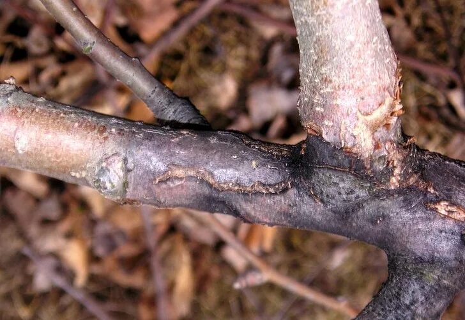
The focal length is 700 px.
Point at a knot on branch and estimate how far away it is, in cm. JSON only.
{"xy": [112, 176], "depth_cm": 21.6}
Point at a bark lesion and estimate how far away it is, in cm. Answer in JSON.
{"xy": [222, 185], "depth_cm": 22.0}
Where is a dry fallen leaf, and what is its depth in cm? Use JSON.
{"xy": [76, 260], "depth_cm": 44.4}
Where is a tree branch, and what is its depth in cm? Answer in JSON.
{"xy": [272, 271], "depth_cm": 36.7}
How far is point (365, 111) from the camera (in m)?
0.20
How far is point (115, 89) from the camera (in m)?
0.41
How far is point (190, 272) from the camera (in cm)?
45.6
